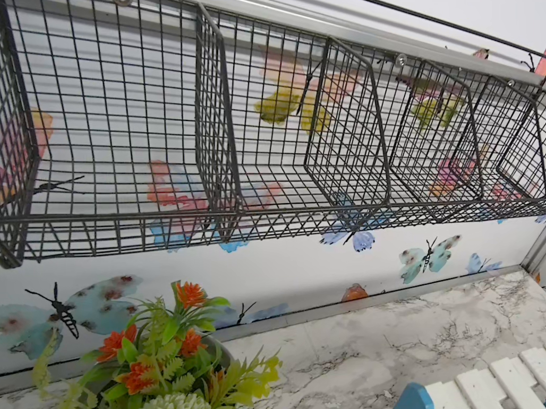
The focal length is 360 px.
How far does the spot at (119, 346) lie from the point of view of this shot?
(A) 157mm
(B) 334mm
B
Is it more than 400mm from the camera to the spot at (529, 391)?
(A) Yes
(B) No
B
How much further away from here is the spot at (511, 170) than the spot at (483, 50)?
(A) 183mm
(B) 39mm
(C) 65mm
(D) 109mm
D
What distance separates the spot at (86, 140) from the camera?
(A) 499mm
(B) 356mm
(C) 254mm
(D) 700mm
B
The spot at (483, 50) is how far from the spot at (511, 170)?
(A) 34mm
(B) 116mm
(C) 214mm
(D) 62mm
C
How long would a straight line from the spot at (324, 61) to the spot at (529, 391) be?
(A) 517mm
(B) 313mm
B
How far from the camera would you say the spot at (291, 70) is?
(A) 368mm
(B) 653mm
A
is the spot at (324, 61) closer than 170mm to the camera
(A) Yes
(B) No
B
